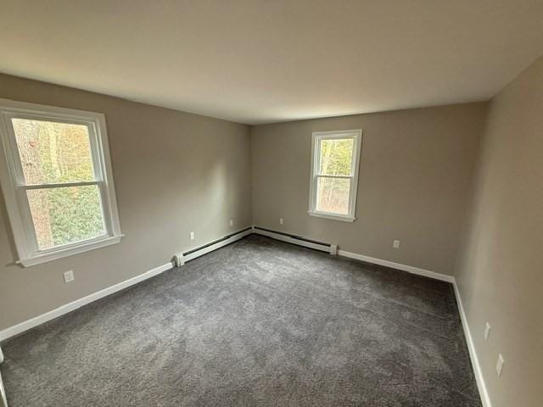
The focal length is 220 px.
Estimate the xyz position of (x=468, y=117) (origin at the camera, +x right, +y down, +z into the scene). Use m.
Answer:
(2.35, -1.03, 2.58)

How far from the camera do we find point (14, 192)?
1929mm

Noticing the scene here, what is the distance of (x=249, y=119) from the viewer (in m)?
3.87

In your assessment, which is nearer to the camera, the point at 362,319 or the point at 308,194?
the point at 362,319

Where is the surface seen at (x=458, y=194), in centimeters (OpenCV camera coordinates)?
(237, -11, 275)

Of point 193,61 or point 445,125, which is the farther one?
point 445,125

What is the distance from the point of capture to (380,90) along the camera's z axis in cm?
212

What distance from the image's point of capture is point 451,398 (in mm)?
1508

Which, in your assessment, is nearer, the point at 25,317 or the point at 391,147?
the point at 25,317

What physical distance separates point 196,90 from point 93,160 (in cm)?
144

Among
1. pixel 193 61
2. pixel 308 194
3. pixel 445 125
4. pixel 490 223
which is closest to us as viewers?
pixel 193 61

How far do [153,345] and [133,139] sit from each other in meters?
2.31

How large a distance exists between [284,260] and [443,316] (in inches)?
82.1

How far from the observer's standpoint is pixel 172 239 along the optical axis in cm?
332

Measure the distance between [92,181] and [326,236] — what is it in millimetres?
3467

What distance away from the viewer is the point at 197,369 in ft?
5.60

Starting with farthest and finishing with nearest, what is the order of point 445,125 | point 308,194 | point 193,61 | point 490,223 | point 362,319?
point 308,194 > point 445,125 > point 362,319 > point 490,223 > point 193,61

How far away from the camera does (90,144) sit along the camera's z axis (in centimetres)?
241

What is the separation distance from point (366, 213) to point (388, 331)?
69.7 inches

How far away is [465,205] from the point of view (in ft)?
8.92

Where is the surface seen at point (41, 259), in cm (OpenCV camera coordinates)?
(-224, 54, 211)

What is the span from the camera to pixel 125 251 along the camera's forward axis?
2771 mm

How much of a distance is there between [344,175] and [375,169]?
0.48 metres
